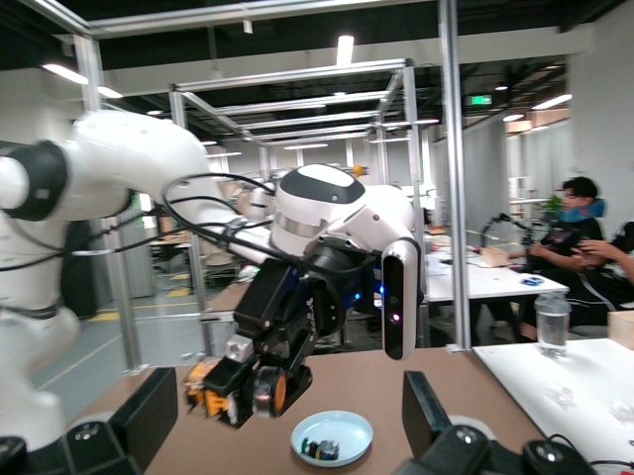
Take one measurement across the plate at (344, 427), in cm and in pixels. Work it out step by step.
Real span ≈ 18.1 cm
Edges: (290, 438), (371, 438)
Apparent span = 371 − 290 = 81 px
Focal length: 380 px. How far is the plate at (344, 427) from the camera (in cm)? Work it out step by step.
Distance = focal length × real span / apparent span = 380 × 18.1 / 81 = 84.9 cm
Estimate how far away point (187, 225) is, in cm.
47.1
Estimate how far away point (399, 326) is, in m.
0.362
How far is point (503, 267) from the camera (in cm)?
242.3
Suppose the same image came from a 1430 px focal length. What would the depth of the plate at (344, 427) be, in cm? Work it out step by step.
Distance = focal length × real span / apparent span = 1430 × 18.1 / 81 = 319.5 cm
